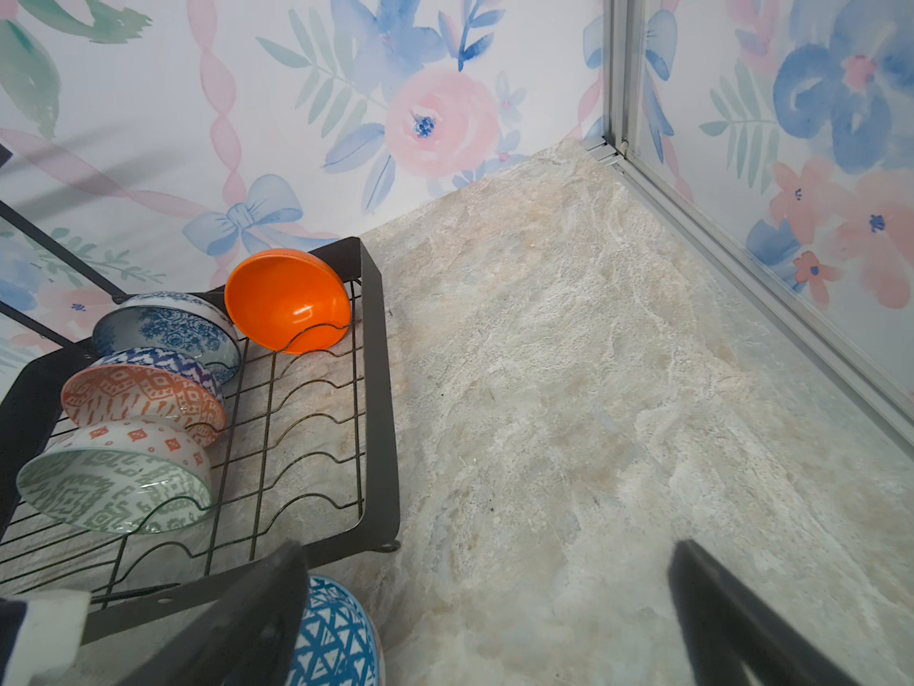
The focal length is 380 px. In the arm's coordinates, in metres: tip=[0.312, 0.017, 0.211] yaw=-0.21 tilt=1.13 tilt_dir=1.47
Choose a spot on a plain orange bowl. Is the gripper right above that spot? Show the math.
Plain orange bowl: at (284, 291)
Going straight down, the gripper lands at: (559, 620)
Offset right in the picture ≈ -0.239 m
Offset up in the picture ≈ 0.262 m
Picture right, in the arm's axes = (cos(yaw), sin(yaw)) = (cos(-0.21), sin(-0.21)) = (0.978, -0.208)
Picture up, in the arm's axes = (-sin(yaw), cos(yaw)) = (0.208, 0.978)
Move = offset right × picture right + offset up × picture up = -0.239 × (0.978, -0.208) + 0.262 × (0.208, 0.978) = (-0.179, 0.306) m
New position = tip + move = (0.312, 0.017) + (-0.179, 0.306) = (0.133, 0.323) m
Distance to move = √((-0.179)² + 0.306²) = 0.355 m
Lined up (within 0.02 m)? 0.355 ≥ 0.02, so no
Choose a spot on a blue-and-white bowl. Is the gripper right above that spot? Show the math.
Blue-and-white bowl: at (177, 322)
Going straight down, the gripper lands at: (559, 620)
Offset right in the picture ≈ -0.343 m
Offset up in the picture ≈ 0.236 m
Picture right, in the arm's axes = (cos(yaw), sin(yaw)) = (cos(-0.21), sin(-0.21)) = (0.978, -0.208)
Picture up, in the arm's axes = (-sin(yaw), cos(yaw)) = (0.208, 0.978)
Move = offset right × picture right + offset up × picture up = -0.343 × (0.978, -0.208) + 0.236 × (0.208, 0.978) = (-0.286, 0.302) m
New position = tip + move = (0.312, 0.017) + (-0.286, 0.302) = (0.026, 0.319) m
Distance to move = √((-0.286)² + 0.302²) = 0.416 m
Lined up (within 0.02 m)? 0.416 ≥ 0.02, so no
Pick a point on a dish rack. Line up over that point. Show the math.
Dish rack: at (303, 463)
Going straight down, the gripper lands at: (559, 620)
Offset right in the picture ≈ -0.216 m
Offset up in the picture ≈ 0.116 m
Picture right, in the arm's axes = (cos(yaw), sin(yaw)) = (cos(-0.21), sin(-0.21)) = (0.978, -0.208)
Picture up, in the arm's axes = (-sin(yaw), cos(yaw)) = (0.208, 0.978)
Move = offset right × picture right + offset up × picture up = -0.216 × (0.978, -0.208) + 0.116 × (0.208, 0.978) = (-0.187, 0.158) m
New position = tip + move = (0.312, 0.017) + (-0.187, 0.158) = (0.125, 0.175) m
Distance to move = √((-0.187)² + 0.158²) = 0.245 m
Already lined up (within 0.02 m)? 0.245 ≥ 0.02, so no
